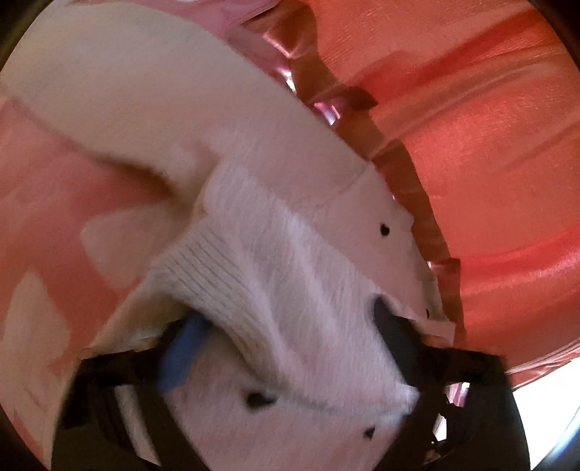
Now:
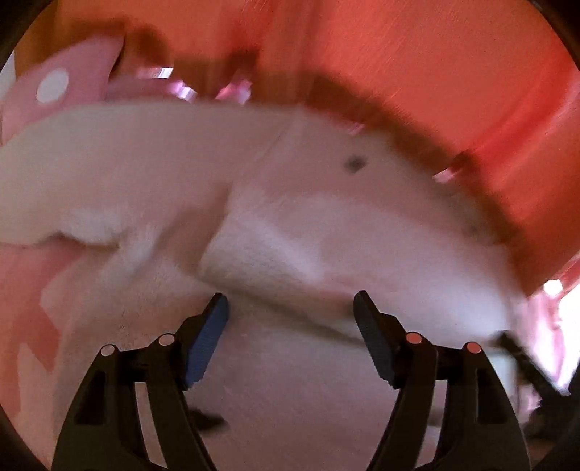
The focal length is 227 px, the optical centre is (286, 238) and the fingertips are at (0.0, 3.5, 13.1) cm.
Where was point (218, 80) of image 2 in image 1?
[326, 97]
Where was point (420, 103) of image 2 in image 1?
[448, 212]
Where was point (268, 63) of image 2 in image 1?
[374, 119]
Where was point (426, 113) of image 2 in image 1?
[447, 219]
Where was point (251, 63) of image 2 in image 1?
[359, 105]
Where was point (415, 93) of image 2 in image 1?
[451, 204]
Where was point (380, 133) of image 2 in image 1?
[406, 214]
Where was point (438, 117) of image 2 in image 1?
[452, 226]
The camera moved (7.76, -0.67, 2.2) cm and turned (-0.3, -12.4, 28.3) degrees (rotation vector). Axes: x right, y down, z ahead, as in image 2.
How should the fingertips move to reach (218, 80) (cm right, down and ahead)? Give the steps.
Same point in image 1: (326, 97)
Lens distortion: too large to triangulate
Depth ≈ 17.8 cm
Right of the camera ≈ -6.7 cm
Down from the camera ≈ -15.7 cm
From the fingertips = (right, down, depth) − fingertips = (-6.7, -15.7, 17.8) − (0.0, 3.5, 13.1) = (-6.7, -19.2, 4.7) cm
Between the fingers? no
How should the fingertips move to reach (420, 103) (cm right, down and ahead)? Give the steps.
Same point in image 1: (448, 212)
Lens distortion: large, but it has little effect on this depth
Without the rotation = (448, 212) rotated by (0.3, 12.4, -28.3) degrees = (494, 104)
Disparity in x = 494 − 420 = 74 px
Pixels from centre = 494 − 286 = 208 px
Depth = (focal length × move right − pixels from centre × move ahead) / disparity = (227 × 7.76 − 208 × 2.2) / 74 = (1761.52 − 457.6) / 74 = 1303.92 / 74 = 17.6 cm
Right of the camera ≈ 14.0 cm
Down from the camera ≈ -14.2 cm
From the fingertips = (right, down, depth) − fingertips = (14.0, -14.2, 17.6) − (0.0, 3.5, 13.1) = (14.0, -17.7, 4.5) cm
Between the fingers? no
